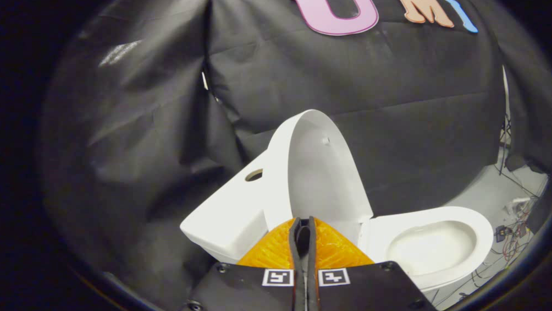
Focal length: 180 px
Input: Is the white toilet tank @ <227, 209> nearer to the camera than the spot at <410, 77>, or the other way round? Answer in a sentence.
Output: When the spot at <410, 77> and the white toilet tank @ <227, 209> are compared by distance to the camera, the closer is the white toilet tank @ <227, 209>.
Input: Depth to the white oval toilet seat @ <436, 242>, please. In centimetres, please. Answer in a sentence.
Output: From the viewpoint of this photo, the white oval toilet seat @ <436, 242> is 27.0 centimetres away.
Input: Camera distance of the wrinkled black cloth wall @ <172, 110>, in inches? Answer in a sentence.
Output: In this image, the depth of the wrinkled black cloth wall @ <172, 110> is roughly 16.0 inches.
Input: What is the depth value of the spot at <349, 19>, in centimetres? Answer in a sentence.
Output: The camera is separated from the spot at <349, 19> by 40.1 centimetres.
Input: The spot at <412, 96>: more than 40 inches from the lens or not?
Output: nope
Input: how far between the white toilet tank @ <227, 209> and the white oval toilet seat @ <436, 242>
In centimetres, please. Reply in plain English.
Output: Straight-line distance, the white toilet tank @ <227, 209> to the white oval toilet seat @ <436, 242>: 50.5 centimetres.
